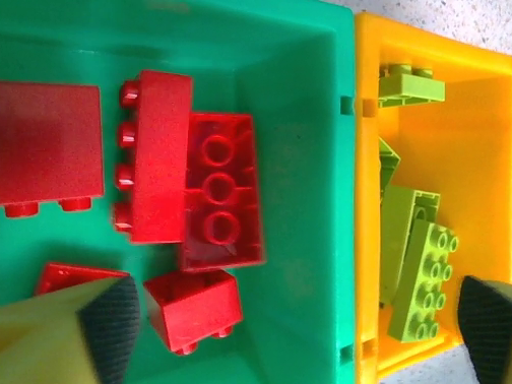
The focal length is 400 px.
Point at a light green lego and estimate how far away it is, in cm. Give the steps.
Pixel: (419, 299)
Opposite edges: (409, 341), (438, 225)
Size in the image = √((438 − 409)² + (341 − 225)²) = 120 px
Physical size ≈ 6.2 cm
Depth = focal length × physical size / size in the image = 400 × 6.2 / 120 = 20.7 cm
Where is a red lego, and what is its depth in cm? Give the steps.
Pixel: (44, 126)
Opposite edges: (41, 83), (46, 200)
Size in the image = √((46 − 41)² + (200 − 83)²) = 117 px
Physical size ≈ 3.7 cm
Depth = focal length × physical size / size in the image = 400 × 3.7 / 117 = 12.6 cm
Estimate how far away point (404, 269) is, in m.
0.210
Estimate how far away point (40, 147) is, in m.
0.125
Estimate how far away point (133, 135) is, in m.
0.145
